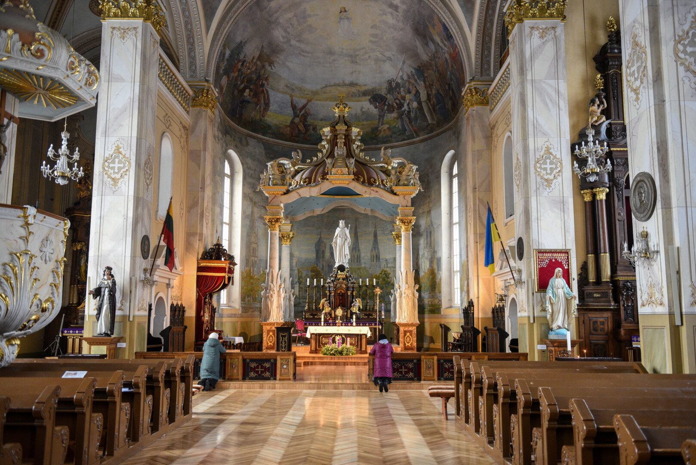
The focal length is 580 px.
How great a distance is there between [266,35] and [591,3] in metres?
12.0

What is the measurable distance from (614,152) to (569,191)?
1.77 m

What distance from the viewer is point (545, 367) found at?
318 inches

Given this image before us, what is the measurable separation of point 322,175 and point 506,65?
21.2ft

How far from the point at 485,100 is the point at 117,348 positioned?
41.8 ft

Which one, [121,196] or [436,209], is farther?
[436,209]

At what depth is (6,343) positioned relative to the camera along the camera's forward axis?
4926 millimetres

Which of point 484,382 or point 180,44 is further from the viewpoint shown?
point 180,44

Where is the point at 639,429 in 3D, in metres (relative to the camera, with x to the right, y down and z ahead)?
(1.75, 1.18, 3.49)

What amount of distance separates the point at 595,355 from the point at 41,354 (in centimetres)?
1553

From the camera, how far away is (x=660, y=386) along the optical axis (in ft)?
17.6

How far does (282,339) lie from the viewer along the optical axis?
1728 cm

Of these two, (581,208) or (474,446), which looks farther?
(581,208)

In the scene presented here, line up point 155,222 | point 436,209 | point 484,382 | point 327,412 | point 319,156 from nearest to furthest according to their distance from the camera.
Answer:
point 484,382, point 327,412, point 155,222, point 319,156, point 436,209

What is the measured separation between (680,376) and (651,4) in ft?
16.3

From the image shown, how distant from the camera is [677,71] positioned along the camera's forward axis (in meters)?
7.57

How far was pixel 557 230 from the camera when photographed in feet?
38.8

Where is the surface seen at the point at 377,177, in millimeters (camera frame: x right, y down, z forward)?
(942, -1792, 18844)

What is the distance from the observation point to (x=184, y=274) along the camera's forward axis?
1762cm

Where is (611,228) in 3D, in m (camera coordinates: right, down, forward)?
(5.76, -0.08, 12.72)

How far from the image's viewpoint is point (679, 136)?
24.5 ft

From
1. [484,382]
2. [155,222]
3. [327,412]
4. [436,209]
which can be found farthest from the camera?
[436,209]

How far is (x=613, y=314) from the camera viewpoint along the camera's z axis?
40.4ft
